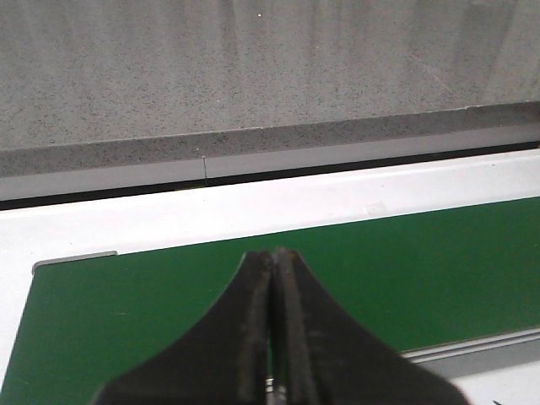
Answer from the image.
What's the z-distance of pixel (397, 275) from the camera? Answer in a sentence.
Pixel (397, 275) sits about 395 mm away.
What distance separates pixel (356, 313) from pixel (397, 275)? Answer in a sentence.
It comes to 61 mm.
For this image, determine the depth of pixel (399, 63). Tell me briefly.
Estimated at 688 mm.
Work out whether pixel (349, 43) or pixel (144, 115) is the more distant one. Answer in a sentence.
Pixel (349, 43) lies farther out.
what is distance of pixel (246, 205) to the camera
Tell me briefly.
Depth: 567 mm.
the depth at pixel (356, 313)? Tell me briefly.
About 365 mm.
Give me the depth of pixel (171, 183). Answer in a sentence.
That's 592 mm.
